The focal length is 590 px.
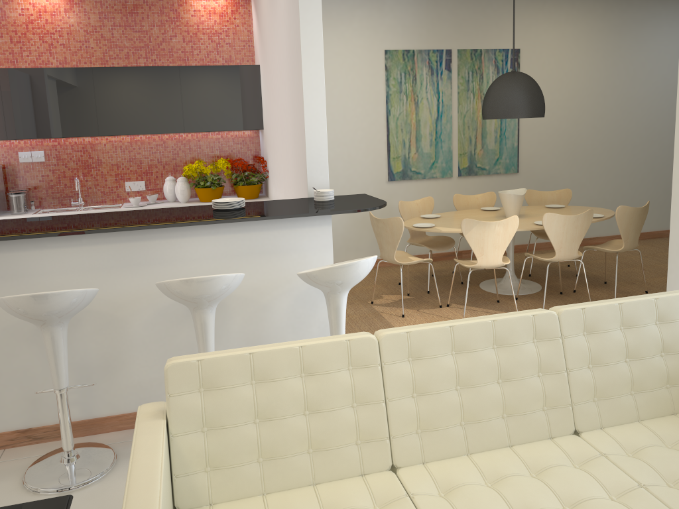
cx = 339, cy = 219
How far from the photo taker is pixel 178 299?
2949 millimetres

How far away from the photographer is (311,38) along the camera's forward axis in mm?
4014

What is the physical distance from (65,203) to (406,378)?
16.3 feet

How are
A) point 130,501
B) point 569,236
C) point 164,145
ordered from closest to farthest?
point 130,501, point 569,236, point 164,145

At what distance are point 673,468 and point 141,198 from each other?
5.42 metres

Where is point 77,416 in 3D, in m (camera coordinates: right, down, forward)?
(-1.50, 1.13, 3.37)

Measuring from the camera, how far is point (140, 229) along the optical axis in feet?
10.5

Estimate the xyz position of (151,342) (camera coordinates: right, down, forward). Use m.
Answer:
(-1.09, 0.72, 3.41)

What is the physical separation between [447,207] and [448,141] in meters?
0.81

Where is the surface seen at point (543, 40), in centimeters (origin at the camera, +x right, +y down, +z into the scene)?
(250, -219, 719)

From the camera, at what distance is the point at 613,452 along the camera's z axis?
7.37 ft

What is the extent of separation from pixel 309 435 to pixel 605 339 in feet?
4.26

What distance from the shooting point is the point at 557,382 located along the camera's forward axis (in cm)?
238

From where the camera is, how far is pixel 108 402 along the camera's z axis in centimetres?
340

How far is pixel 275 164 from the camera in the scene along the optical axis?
18.2 ft

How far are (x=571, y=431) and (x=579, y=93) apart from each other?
600 cm

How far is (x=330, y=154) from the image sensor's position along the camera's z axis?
6.72 meters

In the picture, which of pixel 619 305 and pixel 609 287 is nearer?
pixel 619 305

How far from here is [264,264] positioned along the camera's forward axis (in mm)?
3520

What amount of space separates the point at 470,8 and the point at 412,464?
19.5 ft

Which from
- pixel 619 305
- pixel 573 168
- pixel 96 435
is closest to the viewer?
pixel 619 305

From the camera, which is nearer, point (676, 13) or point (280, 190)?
point (280, 190)

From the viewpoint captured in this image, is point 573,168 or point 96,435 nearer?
point 96,435
